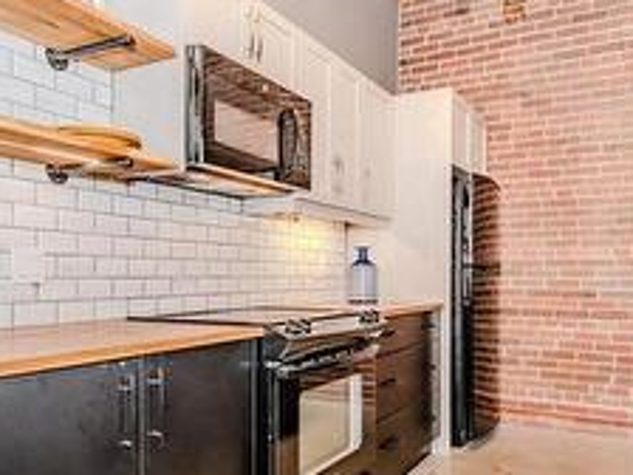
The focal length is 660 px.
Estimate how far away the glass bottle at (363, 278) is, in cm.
399.2
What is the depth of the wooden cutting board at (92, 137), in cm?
184.8
